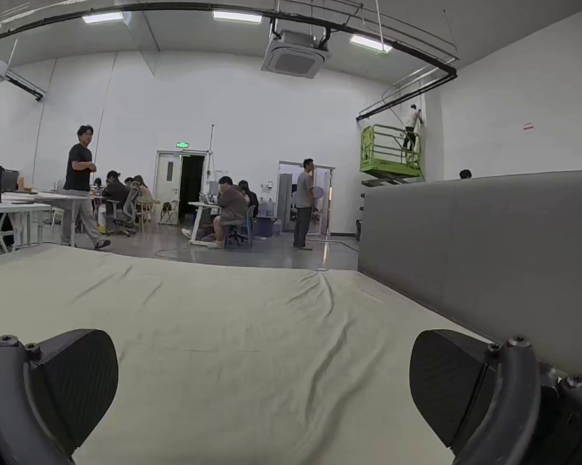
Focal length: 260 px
Which is closer: point (x=318, y=33), point (x=150, y=353)? -> point (x=150, y=353)
What depth does the camera see point (x=55, y=135) at? -> 17.5 feet
Distance from point (x=388, y=195) to point (x=89, y=68)? -> 30.3 feet
What's the additional depth of point (x=472, y=126) compared with point (x=388, y=195)? -> 15.0 feet
Compute the depth difference, point (x=89, y=68) minus point (x=140, y=341). -> 15.7 feet
Kindly provide the distance between point (x=55, y=135) and point (x=472, y=126). -> 40.9 feet
I want to know how far point (x=140, y=341) is from point (x=318, y=33). -> 22.8 feet
